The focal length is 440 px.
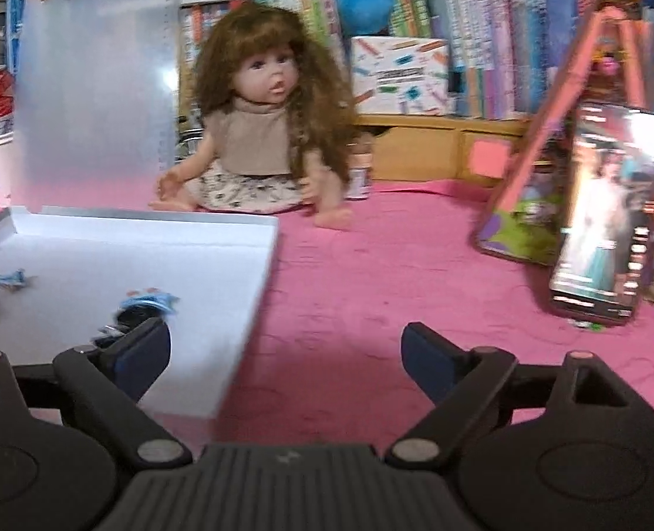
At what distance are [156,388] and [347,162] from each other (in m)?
0.318

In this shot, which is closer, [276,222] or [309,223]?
[276,222]

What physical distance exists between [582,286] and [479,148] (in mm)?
171

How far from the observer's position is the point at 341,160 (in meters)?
0.454

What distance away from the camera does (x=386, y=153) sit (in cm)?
52.8

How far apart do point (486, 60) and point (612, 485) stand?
55.4 cm

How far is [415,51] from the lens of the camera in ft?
1.570

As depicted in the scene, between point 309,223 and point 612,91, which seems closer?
point 612,91

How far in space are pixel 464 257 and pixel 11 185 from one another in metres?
0.543

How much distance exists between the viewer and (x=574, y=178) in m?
0.294

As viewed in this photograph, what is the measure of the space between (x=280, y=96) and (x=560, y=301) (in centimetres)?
32.4

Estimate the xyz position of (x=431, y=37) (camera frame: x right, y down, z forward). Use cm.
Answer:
(14.6, -30.0, 51.9)

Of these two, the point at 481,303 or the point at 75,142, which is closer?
the point at 481,303

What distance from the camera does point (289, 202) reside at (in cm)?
45.5

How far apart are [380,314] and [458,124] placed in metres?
0.311

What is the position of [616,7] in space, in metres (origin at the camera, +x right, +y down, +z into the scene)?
(0.239, -0.194, 0.247)

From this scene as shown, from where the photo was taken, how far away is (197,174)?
0.468 metres

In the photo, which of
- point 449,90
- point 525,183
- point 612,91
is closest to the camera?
point 612,91

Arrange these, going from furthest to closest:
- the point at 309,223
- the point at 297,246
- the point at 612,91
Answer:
the point at 309,223
the point at 297,246
the point at 612,91

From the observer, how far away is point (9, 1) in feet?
1.277

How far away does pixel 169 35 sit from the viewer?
17.63 inches

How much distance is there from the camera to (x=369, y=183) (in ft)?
1.650

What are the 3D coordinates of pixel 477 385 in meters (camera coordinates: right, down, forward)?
(0.029, 0.024, 0.080)
